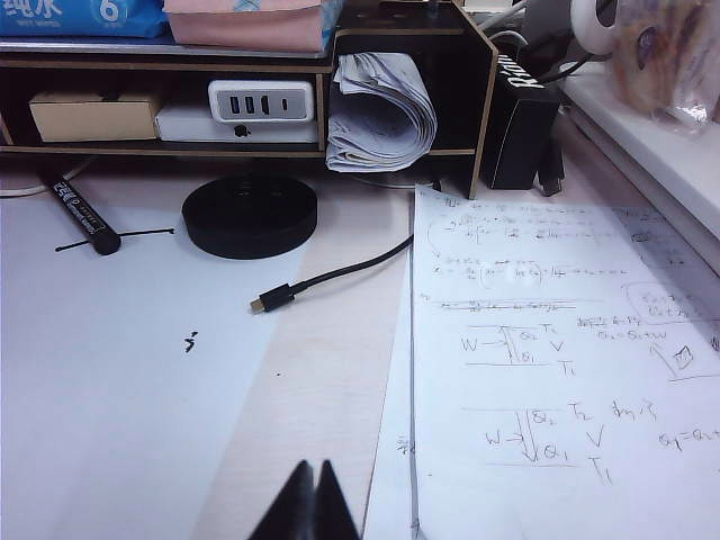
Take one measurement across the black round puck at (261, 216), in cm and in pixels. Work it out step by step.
Physical size ≈ 9.6 cm
Edges: (182, 216), (316, 216)
Size in the image = 316 − 182 = 134 px
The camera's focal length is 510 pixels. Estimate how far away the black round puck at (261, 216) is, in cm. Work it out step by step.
Distance = focal length × physical size / size in the image = 510 × 9.6 / 134 = 36.5 cm
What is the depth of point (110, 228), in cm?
36.4
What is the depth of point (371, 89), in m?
0.353
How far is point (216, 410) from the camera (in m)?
0.255
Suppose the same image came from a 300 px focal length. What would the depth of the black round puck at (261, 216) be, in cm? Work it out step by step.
Distance = focal length × physical size / size in the image = 300 × 9.6 / 134 = 21.5 cm
